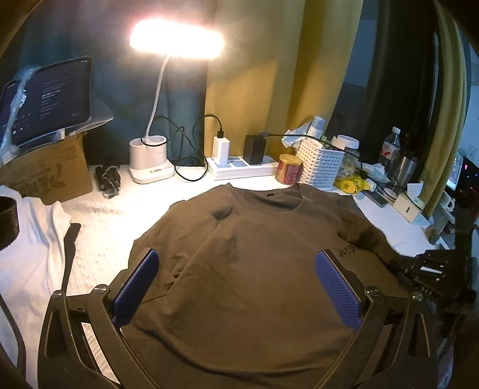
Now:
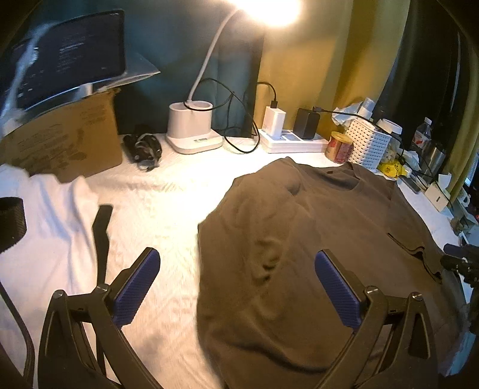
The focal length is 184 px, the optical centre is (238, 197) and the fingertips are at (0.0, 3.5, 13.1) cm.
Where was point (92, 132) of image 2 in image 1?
[68, 166]
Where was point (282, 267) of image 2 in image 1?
[184, 277]
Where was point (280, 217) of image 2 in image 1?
[194, 238]
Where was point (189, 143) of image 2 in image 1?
[146, 174]
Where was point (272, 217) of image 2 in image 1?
[185, 238]
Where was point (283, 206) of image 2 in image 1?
[200, 229]
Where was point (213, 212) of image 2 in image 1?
[146, 231]
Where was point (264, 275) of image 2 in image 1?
[171, 282]
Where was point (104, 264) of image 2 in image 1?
[70, 265]
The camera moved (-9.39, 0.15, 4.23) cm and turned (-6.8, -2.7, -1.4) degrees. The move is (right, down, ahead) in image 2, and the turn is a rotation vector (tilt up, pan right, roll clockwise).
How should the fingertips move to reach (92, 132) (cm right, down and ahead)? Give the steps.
Same point in image 1: (68, 166)
Lens distortion: too large to triangulate
Estimated depth ≈ 18.9 cm
Right of the camera ≈ -20.9 cm
Down from the camera ≈ -9.4 cm
Offset = (right, down, depth) - fingertips = (-20.9, -9.4, 18.9) - (0.0, 3.5, 13.1) = (-20.9, -12.9, 5.8) cm
Would closing now pinch that exact spot? no
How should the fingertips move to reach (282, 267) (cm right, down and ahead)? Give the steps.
Same point in image 1: (184, 277)
Lens distortion: too large to triangulate
Estimated depth ≈ 15.6 cm
Right of the camera ≈ 4.0 cm
Down from the camera ≈ 6.4 cm
Offset = (right, down, depth) - fingertips = (4.0, 6.4, 15.6) - (0.0, 3.5, 13.1) = (4.0, 2.9, 2.5) cm
Would closing now pinch that exact spot? no
